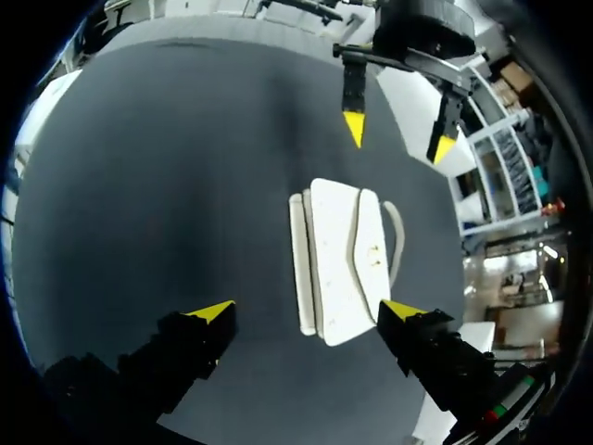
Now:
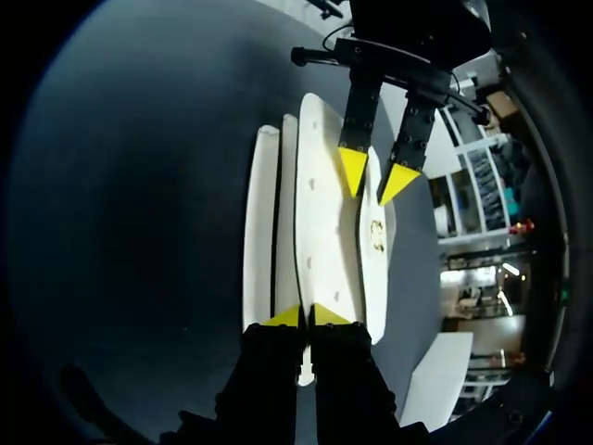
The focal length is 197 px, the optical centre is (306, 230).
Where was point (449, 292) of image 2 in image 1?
[492, 280]
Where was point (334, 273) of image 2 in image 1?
[350, 282]
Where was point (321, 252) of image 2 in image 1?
[342, 272]
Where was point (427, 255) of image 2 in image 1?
[449, 252]
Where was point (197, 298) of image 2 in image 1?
[276, 301]
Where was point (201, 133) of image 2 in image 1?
[263, 204]
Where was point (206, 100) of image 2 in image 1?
[258, 177]
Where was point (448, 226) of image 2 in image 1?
[483, 213]
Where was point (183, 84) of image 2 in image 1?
[239, 166]
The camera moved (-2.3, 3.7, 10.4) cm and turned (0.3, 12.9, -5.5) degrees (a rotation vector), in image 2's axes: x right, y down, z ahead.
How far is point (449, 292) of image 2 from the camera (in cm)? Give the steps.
In image 1: (492, 280)
Lens distortion: too large to triangulate
Depth by eye ≈ 289.7 cm
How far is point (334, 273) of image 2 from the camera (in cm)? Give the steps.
In image 1: (350, 282)
Lens distortion: small
With the camera's turn undone = (350, 282) rotated by (-0.3, -12.9, 5.5) degrees = (300, 284)
Shift in x = 300 − 334 = -34 px
Pixels from centre = 300 − 306 = -6 px
Depth = (focal length × move right − pixels from centre × move ahead) / shift = (197 × (-2.3) − (-6) × 10.4) / (-34) = (-453.1 − (-62.4)) / (-34) = -390.7 / (-34) = 11.5 cm
